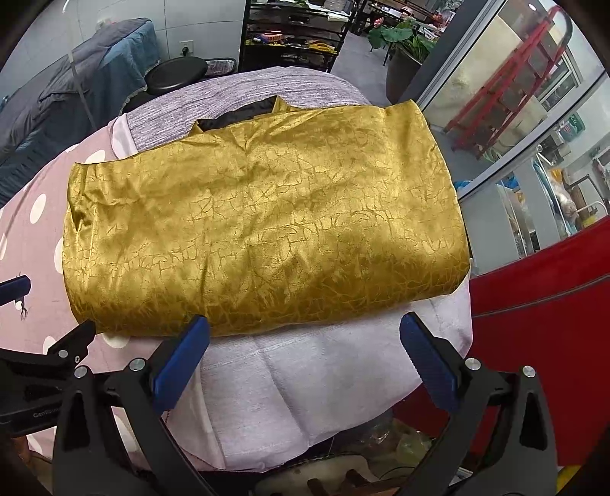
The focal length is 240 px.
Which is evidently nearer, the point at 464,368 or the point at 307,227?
the point at 464,368

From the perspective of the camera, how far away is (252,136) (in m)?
0.234

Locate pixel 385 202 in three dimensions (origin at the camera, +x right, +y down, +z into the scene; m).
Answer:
(0.072, -0.041, 0.194)

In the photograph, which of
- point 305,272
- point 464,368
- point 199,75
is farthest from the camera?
point 199,75

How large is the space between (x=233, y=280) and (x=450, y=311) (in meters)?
0.288

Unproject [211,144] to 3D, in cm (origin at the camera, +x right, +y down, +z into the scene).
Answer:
(-10.3, -11.8, 23.4)

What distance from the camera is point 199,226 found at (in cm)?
20.0

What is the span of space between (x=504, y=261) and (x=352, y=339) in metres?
1.387

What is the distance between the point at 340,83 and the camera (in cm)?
38.7

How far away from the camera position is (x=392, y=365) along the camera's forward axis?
0.245 meters

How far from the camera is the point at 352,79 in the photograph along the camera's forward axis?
6.067 ft

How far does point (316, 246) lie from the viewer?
186 mm

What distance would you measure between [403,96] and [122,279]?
2.199 metres

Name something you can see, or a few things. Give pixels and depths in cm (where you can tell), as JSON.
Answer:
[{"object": "red panel", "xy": [545, 313]}, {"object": "pale lilac cloth", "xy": [290, 382], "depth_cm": 23.3}]

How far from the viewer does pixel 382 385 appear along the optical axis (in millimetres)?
238

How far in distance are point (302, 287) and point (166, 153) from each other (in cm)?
22.6

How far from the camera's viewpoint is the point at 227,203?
207 mm

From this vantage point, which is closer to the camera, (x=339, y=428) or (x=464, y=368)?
(x=464, y=368)
